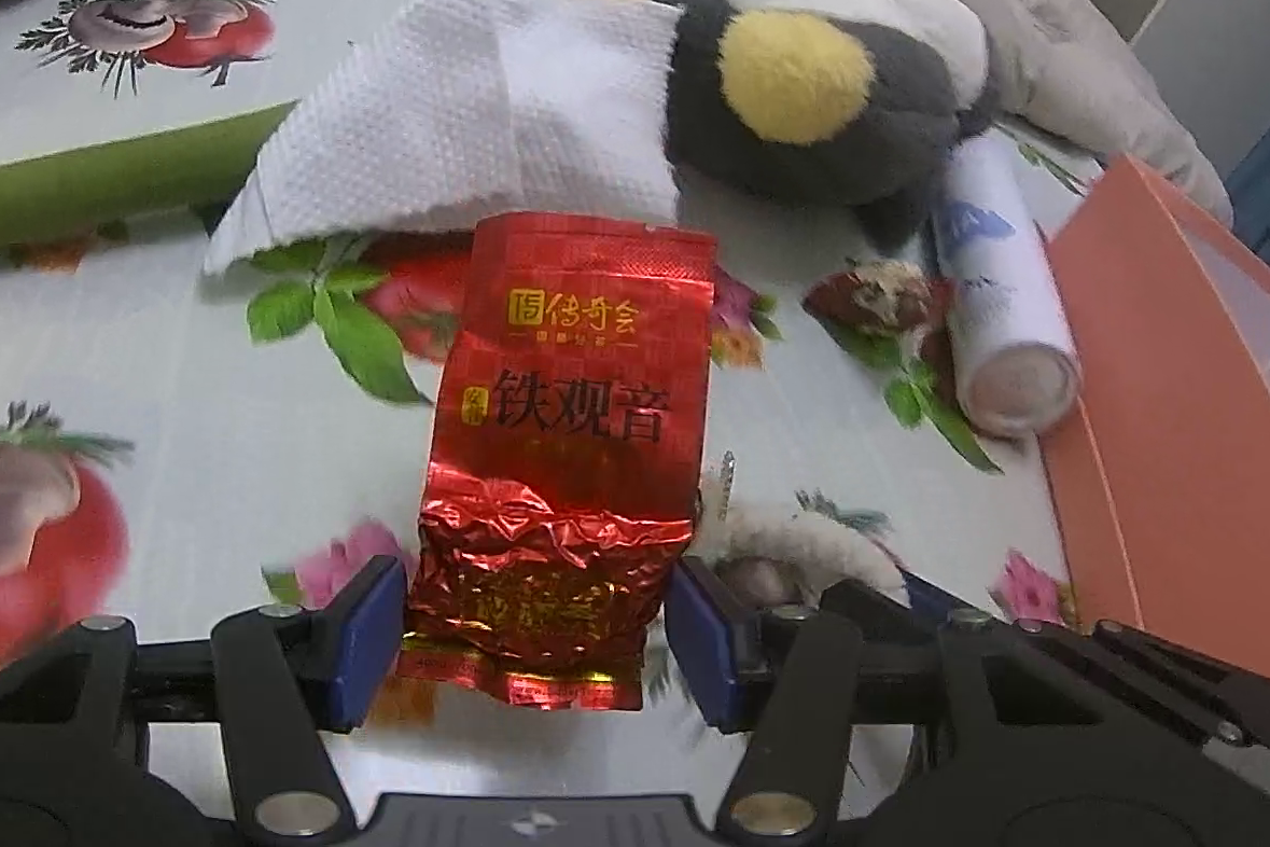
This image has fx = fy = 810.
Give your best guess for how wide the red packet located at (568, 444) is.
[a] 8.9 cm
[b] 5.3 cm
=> [b] 5.3 cm
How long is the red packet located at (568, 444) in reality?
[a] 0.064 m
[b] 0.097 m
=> [b] 0.097 m
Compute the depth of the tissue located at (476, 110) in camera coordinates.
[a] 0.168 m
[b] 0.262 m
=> [b] 0.262 m
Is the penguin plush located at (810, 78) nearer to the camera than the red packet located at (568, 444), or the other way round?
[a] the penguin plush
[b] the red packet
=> [b] the red packet
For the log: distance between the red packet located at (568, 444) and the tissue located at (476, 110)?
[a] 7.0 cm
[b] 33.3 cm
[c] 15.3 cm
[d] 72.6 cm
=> [c] 15.3 cm
